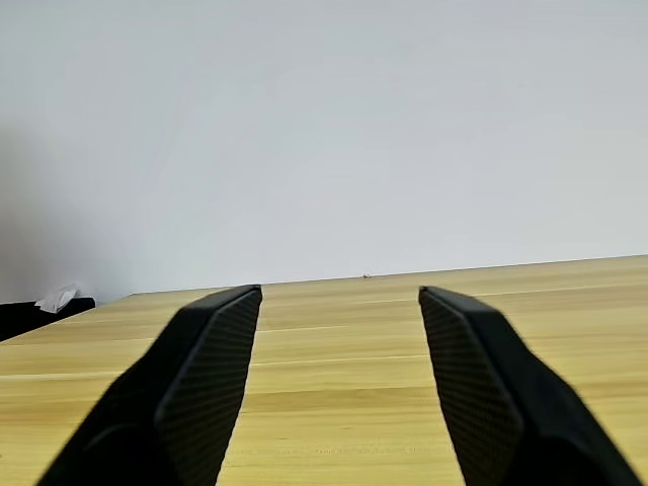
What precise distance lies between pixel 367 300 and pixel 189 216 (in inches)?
19.10

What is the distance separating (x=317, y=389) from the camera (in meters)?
0.315

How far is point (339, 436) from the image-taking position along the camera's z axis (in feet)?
0.822

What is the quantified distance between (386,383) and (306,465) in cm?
12.1

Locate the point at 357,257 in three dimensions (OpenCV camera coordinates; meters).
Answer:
(0.070, -0.013, 0.742)

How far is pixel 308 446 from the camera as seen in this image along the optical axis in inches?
9.60

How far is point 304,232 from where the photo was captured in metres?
0.739

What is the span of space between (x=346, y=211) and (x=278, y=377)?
18.12 inches

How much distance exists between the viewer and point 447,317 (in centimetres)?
7.9

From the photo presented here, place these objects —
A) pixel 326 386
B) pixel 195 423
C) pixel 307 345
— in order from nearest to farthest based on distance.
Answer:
1. pixel 195 423
2. pixel 326 386
3. pixel 307 345

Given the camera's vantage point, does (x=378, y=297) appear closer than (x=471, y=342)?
No

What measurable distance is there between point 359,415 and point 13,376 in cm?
45.2

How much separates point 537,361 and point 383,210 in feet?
2.196

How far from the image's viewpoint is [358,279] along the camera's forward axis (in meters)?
0.708

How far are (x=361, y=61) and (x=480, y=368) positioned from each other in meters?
0.705

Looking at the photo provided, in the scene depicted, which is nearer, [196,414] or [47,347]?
[196,414]

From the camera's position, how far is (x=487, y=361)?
61mm

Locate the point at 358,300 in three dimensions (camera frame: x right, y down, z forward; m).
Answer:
(0.056, 0.069, 0.570)

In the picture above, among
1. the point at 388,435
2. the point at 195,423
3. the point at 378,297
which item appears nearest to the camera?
the point at 195,423

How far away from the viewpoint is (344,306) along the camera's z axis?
0.545 m

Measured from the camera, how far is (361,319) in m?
0.481

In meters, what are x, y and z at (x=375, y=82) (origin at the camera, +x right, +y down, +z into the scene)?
(0.095, -0.374, 0.635)

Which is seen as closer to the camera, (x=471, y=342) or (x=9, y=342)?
(x=471, y=342)
